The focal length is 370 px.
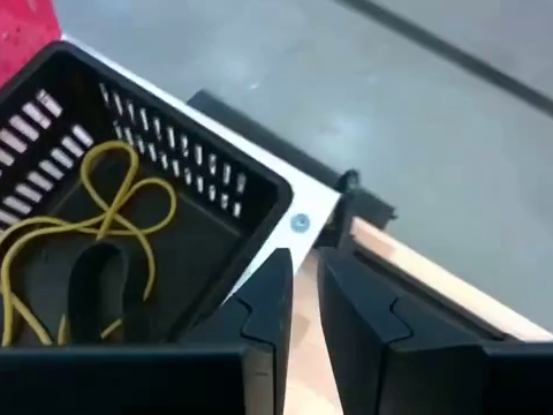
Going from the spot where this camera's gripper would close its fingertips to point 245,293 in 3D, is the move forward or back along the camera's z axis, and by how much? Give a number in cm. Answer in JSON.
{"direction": "back", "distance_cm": 3.3}

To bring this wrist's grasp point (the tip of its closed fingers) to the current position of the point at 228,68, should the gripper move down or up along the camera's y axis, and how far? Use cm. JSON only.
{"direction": "up", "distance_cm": 51.0}

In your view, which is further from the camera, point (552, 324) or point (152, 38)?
point (152, 38)

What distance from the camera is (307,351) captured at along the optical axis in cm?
29.9

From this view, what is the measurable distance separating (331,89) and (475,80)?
553mm

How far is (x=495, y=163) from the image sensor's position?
1293 millimetres

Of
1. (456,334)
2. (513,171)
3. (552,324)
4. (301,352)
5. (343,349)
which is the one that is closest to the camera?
(456,334)

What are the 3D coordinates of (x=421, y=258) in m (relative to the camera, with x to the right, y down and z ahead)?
(0.124, 0.044, 0.322)

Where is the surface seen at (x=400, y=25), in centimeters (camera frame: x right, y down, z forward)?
(47.9, -70.2, 144.1)

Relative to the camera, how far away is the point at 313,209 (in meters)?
0.20

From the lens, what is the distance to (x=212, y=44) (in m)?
1.35

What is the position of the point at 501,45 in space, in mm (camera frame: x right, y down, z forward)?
(879, -631, 1446)

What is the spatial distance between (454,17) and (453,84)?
1.041 ft

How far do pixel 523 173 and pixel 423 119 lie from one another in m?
0.39

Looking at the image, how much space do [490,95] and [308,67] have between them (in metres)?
0.68

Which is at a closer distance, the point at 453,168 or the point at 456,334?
the point at 456,334

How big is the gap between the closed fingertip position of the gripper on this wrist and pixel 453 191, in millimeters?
1281

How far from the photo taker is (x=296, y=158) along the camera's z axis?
122.3 centimetres

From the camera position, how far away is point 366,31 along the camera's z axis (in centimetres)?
142.2

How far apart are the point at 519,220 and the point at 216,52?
3.910 ft

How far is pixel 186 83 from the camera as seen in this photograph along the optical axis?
4.242ft

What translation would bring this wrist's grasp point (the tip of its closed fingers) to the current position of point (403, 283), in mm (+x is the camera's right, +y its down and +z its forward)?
(92, 43, 194)

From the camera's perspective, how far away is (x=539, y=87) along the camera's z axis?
139.9cm

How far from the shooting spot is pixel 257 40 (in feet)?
4.50

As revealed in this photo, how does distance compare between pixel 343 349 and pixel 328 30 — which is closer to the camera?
pixel 343 349

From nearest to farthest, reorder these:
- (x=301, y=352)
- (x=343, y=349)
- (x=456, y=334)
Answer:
(x=456, y=334), (x=343, y=349), (x=301, y=352)
